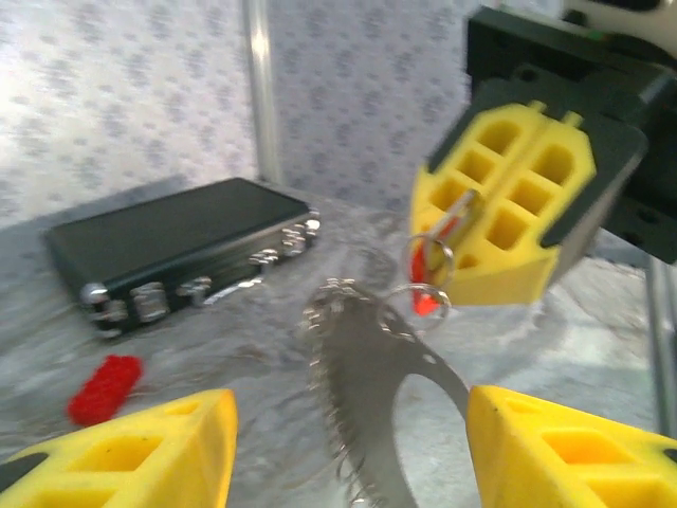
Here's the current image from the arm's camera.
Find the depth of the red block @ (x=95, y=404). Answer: 34.2 cm from the camera.
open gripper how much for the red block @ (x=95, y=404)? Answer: 3.6 cm
